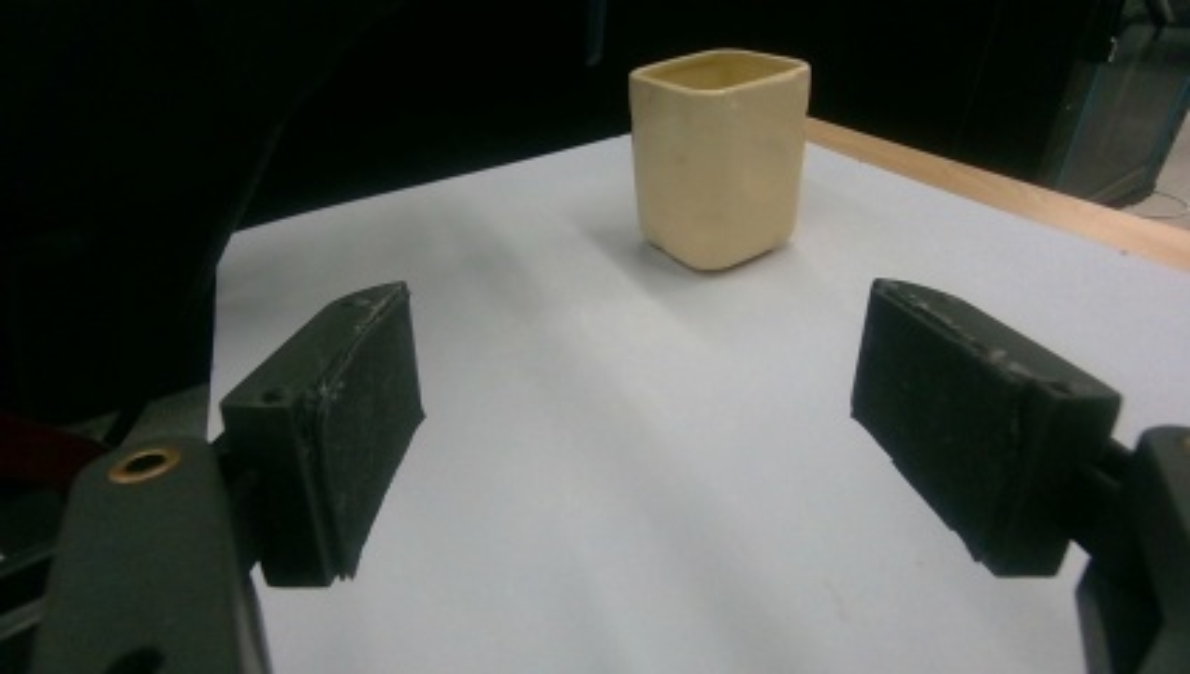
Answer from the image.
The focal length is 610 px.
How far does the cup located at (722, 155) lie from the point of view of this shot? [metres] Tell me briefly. The camera sees the cup located at (722, 155) at a depth of 0.328 m.
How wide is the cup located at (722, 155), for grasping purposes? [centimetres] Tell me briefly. Width-wise, the cup located at (722, 155) comes in at 9.9 cm.
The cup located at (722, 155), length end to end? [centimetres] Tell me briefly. At full length, the cup located at (722, 155) measures close to 14.1 cm.
